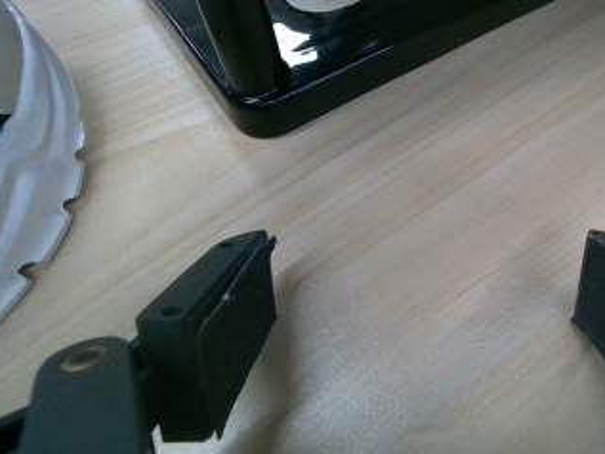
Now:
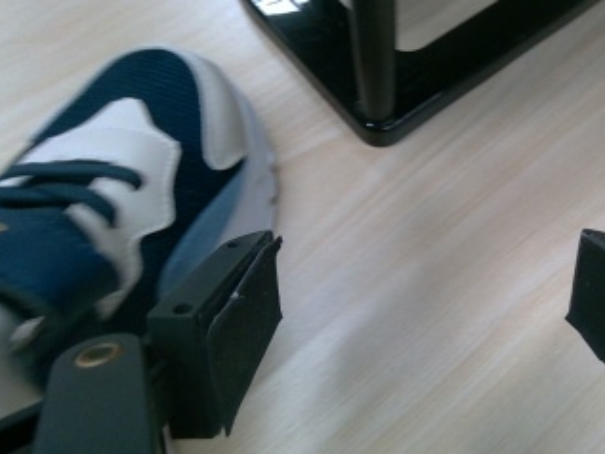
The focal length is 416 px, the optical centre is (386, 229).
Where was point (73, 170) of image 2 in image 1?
out of view
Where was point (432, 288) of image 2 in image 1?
[301, 364]
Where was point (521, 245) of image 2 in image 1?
[467, 294]
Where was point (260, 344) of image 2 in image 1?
on the gripper
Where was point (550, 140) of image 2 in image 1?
[520, 139]
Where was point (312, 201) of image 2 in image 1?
[137, 209]
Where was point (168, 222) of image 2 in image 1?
out of view
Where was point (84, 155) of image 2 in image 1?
out of view
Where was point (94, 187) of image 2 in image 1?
out of view
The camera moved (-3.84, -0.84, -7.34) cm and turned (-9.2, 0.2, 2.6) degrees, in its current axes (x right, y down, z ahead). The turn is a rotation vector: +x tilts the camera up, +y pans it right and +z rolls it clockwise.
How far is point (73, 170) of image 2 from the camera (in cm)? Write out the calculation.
Match in image 1: out of view, so can't triangulate
Estimated depth ≈ 12.3 cm
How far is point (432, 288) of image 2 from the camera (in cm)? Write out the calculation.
Match in image 1: (301, 364)
Lens distortion: small
Without the rotation = (301, 364) rotated by (9.2, -0.2, -2.6) degrees = (307, 297)
Shift in x = 307 - 432 = -125 px
Pixels from centre = 307 - 386 = -79 px
Depth = (focal length * move right - pixels from centre * move ahead) / shift = (416 * (-3.84) - (-79) * (-7.34)) / (-125) = (-1597.44 - 579.86) / (-125) = -2177.3 / (-125) = 17.4 cm
